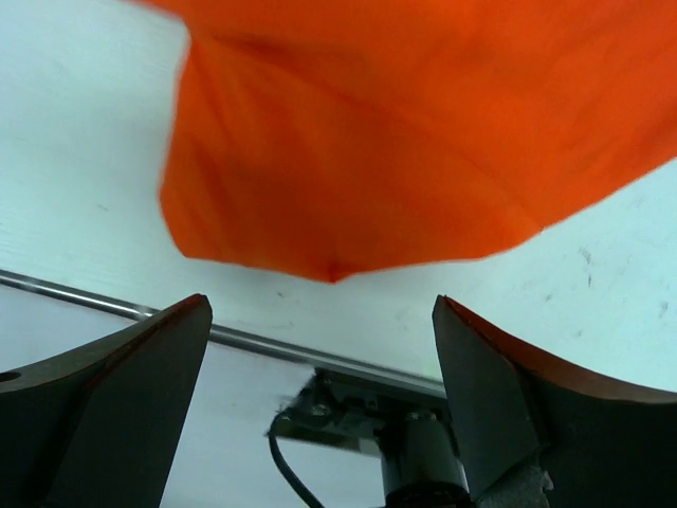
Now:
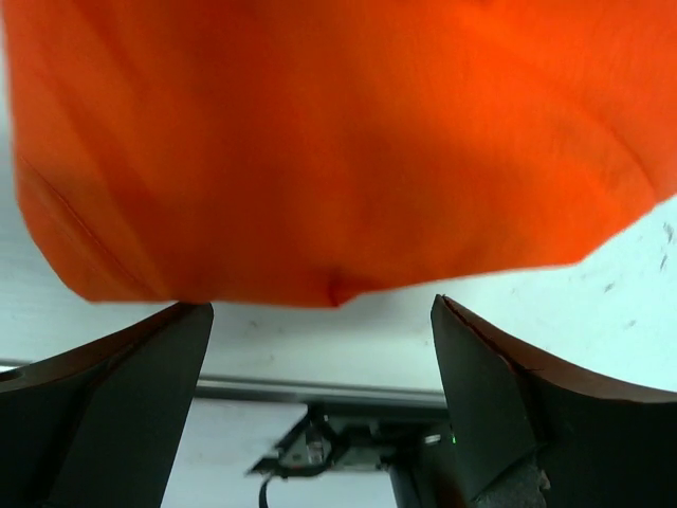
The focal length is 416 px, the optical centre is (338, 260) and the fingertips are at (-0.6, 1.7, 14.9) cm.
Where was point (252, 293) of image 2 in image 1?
[277, 265]
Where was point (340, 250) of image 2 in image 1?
[335, 241]
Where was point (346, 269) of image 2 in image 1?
[340, 256]
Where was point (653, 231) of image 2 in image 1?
[572, 253]
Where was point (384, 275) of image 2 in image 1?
[365, 261]
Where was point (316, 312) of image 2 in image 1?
[320, 285]
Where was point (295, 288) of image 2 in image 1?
[306, 264]
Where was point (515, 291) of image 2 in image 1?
[472, 290]
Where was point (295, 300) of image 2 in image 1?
[305, 273]
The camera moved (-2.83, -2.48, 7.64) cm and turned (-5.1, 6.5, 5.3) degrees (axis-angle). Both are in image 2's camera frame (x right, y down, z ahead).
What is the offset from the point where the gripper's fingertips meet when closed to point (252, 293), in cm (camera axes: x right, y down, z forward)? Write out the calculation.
In image 1: (277, 265)
Lens distortion: small
Without the rotation = (277, 265) rotated by (5.1, -6.5, -5.3) degrees = (227, 236)
Disparity in y = 236 - 293 = -57 px
Pixels from centre = 236 - 260 = -24 px
Depth = (focal length * move down - pixels from centre * move ahead) / disparity = (416 * (-2.48) - (-24) * 7.64) / (-57) = (-1031.68 - (-183.36)) / (-57) = -848.32 / (-57) = 14.9 cm
Right of the camera = (x - centre x) * depth / focal length = (252 - 338) * 14.9 / 416 = -3.1 cm
Down from the camera = (y - centre y) * depth / focal length = (293 - 260) * 14.9 / 416 = 1.2 cm
Offset = (right, down, depth) - fingertips = (-3.1, 1.2, 14.9) - (-0.6, 1.7, 14.9) = (-2.5, -0.5, 0.0) cm
If I closed now, would that point be between the fingertips? maybe
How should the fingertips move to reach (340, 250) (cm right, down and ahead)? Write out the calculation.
In image 1: (335, 241)
Lens distortion: small
Without the rotation = (335, 241) rotated by (5.1, -6.5, -5.3) degrees = (284, 206)
Disparity in x = 284 - 340 = -56 px
Pixels from centre = 284 - 338 = -54 px
Depth = (focal length * move right - pixels from centre * move ahead) / disparity = (416 * (-2.83) - (-54) * 7.64) / (-56) = (-1177.28 - (-412.56)) / (-56) = -764.72 / (-56) = 13.7 cm
Right of the camera = (x - centre x) * depth / focal length = (340 - 338) * 13.7 / 416 = 0.1 cm
Down from the camera = (y - centre y) * depth / focal length = (250 - 260) * 13.7 / 416 = -0.3 cm
Offset = (right, down, depth) - fingertips = (0.1, -0.3, 13.7) - (-0.6, 1.7, 14.9) = (0.7, -2.0, -1.2) cm
If I closed now, would that point be between the fingertips? no
